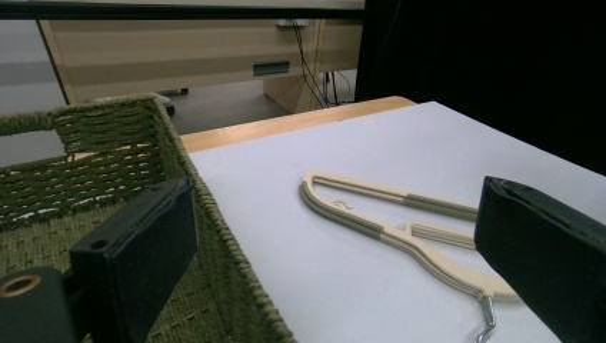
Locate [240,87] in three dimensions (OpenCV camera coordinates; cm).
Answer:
(-47.4, -63.5, 235.3)

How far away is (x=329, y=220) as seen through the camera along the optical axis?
1.195 ft

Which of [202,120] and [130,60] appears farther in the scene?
[202,120]

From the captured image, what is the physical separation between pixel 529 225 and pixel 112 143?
35.7 cm

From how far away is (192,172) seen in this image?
0.721ft

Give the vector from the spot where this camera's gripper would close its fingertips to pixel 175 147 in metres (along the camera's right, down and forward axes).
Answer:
(-0.116, -0.027, 0.145)

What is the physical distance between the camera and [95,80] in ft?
4.010

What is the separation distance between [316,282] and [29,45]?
4.306 feet

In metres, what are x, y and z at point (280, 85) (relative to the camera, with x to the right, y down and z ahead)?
(-0.150, -0.578, 2.072)

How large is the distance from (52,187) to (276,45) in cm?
142.9

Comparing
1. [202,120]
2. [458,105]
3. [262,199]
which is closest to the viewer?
[262,199]

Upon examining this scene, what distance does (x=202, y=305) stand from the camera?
0.257m

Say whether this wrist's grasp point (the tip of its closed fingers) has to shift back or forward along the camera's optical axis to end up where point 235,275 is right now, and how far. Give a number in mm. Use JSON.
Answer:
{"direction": "forward", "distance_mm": 51}

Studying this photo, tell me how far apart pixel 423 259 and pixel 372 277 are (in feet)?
0.203

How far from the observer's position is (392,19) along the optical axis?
136.8 cm

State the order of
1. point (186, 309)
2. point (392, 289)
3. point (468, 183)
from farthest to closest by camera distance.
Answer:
point (468, 183) > point (392, 289) > point (186, 309)

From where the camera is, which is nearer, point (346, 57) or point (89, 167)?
point (89, 167)

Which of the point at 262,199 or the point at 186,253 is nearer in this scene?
the point at 186,253

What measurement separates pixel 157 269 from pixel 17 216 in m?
0.343

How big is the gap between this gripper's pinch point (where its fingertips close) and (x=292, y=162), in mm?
349

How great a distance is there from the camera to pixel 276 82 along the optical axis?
6.919ft

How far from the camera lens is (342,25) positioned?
170.3cm

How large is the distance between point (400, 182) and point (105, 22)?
1263 mm

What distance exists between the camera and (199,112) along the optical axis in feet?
6.350

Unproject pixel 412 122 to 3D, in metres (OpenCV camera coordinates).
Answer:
(0.218, -0.099, 0.621)

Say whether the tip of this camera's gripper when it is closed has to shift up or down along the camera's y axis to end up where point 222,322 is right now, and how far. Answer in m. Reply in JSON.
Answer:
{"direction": "down", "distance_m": 0.112}

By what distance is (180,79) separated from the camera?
140.3 centimetres
